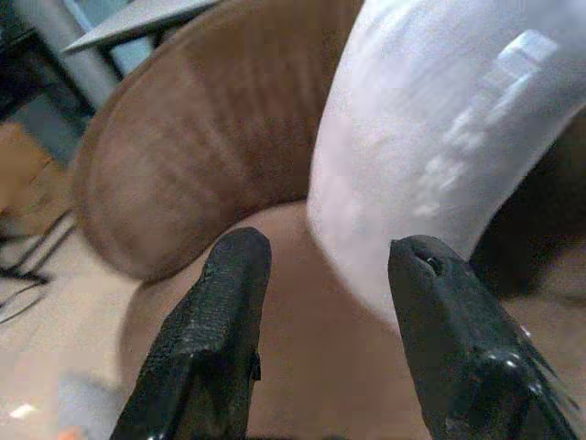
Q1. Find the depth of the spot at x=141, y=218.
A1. 0.660 m, roughly.

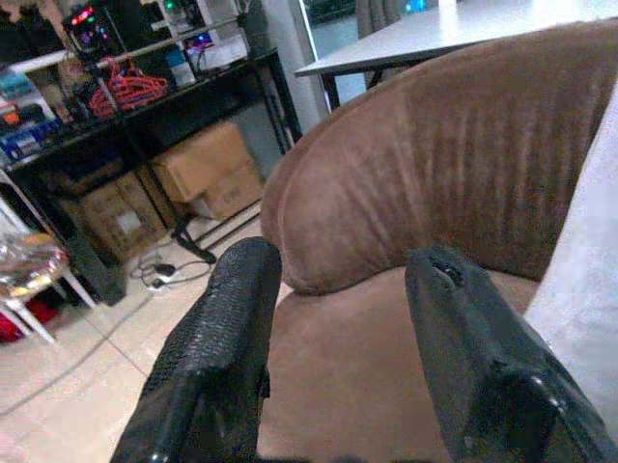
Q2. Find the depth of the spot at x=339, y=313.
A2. 0.710 m, roughly.

